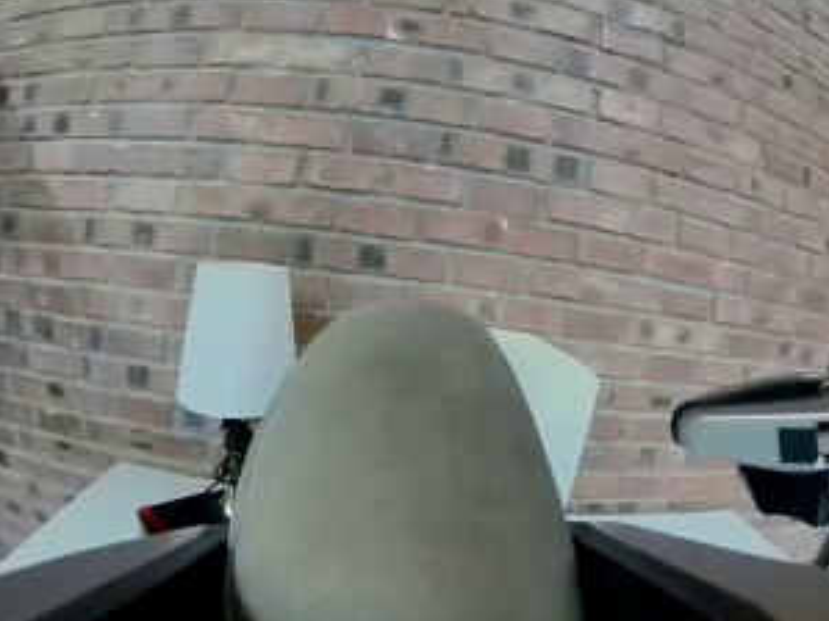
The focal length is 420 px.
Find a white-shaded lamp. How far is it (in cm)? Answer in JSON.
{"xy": [237, 359], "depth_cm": 46.4}
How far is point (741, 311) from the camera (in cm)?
67.7
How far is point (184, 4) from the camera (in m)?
0.518
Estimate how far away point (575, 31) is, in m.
0.569
